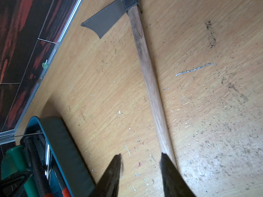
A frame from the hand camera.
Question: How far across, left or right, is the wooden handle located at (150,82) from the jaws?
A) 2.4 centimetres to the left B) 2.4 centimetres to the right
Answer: B)

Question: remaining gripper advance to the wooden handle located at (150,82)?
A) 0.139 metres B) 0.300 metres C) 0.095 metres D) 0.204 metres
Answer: A)

